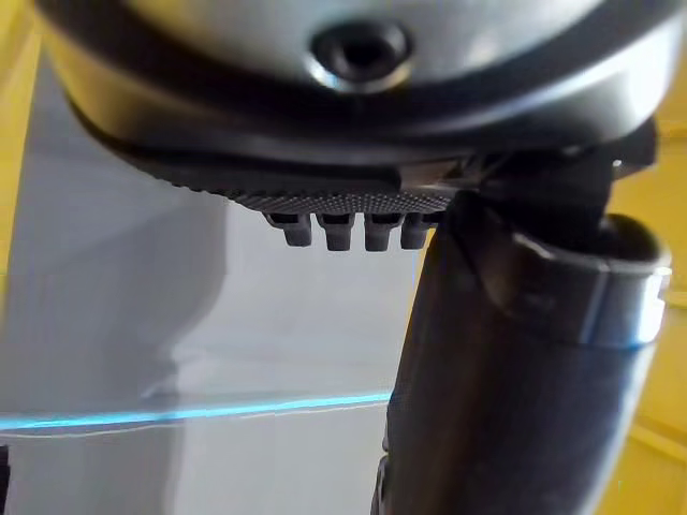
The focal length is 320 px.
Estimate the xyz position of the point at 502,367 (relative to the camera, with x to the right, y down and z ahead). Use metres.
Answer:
(0.023, 0.015, 0.052)

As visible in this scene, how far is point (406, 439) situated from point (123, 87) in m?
0.080

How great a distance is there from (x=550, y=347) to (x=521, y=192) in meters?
0.024

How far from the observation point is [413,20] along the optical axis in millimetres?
43

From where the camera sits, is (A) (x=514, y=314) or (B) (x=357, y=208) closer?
(A) (x=514, y=314)

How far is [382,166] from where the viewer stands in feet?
0.181

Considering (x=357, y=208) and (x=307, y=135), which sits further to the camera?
(x=357, y=208)

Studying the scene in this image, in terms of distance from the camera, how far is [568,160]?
5.0 cm

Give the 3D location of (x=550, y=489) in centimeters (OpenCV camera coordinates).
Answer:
(3.3, 3.7, 5.5)

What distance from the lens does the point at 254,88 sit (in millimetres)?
46

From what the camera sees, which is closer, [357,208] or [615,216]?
[615,216]

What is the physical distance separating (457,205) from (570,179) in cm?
1.8

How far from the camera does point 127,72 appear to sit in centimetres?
4.5

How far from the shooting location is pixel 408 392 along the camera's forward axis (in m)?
0.069

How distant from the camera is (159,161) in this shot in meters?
0.056

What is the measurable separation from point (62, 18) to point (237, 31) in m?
0.024

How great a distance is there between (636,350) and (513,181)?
30 mm

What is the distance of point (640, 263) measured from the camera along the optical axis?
4.5cm

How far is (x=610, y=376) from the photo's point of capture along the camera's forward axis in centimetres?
4.8

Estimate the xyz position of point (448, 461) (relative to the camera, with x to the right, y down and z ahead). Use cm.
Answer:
(1.7, 3.5, 6.1)
